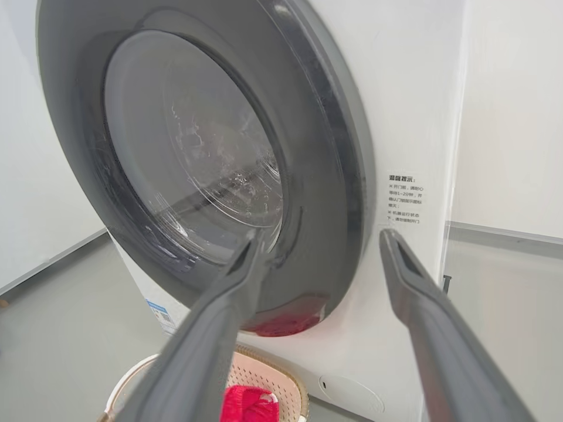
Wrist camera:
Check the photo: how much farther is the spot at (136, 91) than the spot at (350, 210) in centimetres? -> 15.4
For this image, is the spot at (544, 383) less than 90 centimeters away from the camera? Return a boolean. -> true
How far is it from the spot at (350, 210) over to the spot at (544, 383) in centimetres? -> 57.5
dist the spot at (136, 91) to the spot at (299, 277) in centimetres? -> 29.4
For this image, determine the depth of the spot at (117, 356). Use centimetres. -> 67.6
